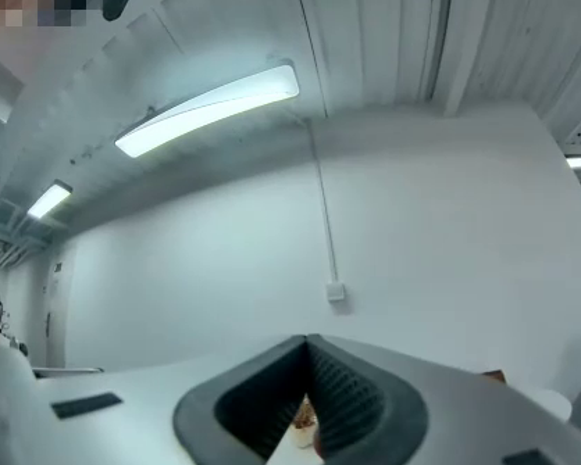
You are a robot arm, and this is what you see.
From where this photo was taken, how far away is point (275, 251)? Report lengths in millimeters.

1219mm

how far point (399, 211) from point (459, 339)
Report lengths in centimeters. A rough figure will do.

74cm

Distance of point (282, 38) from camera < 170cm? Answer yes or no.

yes

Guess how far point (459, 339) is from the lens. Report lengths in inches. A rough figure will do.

30in

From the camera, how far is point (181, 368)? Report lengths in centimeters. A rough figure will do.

113cm

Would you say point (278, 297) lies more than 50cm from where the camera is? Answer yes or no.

yes

